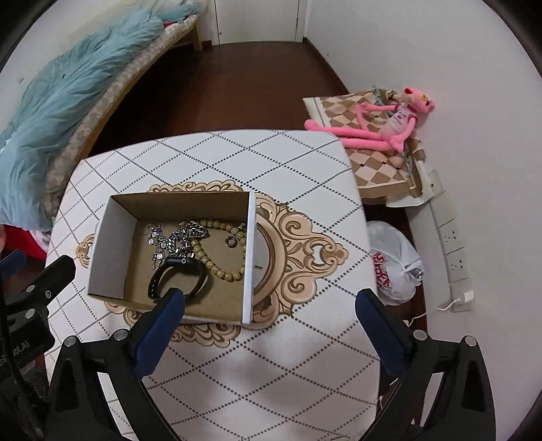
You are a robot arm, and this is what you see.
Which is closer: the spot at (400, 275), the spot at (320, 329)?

The spot at (320, 329).

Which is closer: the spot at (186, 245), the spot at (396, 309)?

The spot at (186, 245).

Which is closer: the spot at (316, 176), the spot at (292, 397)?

The spot at (292, 397).

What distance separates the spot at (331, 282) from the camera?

Approx. 23.5 centimeters.

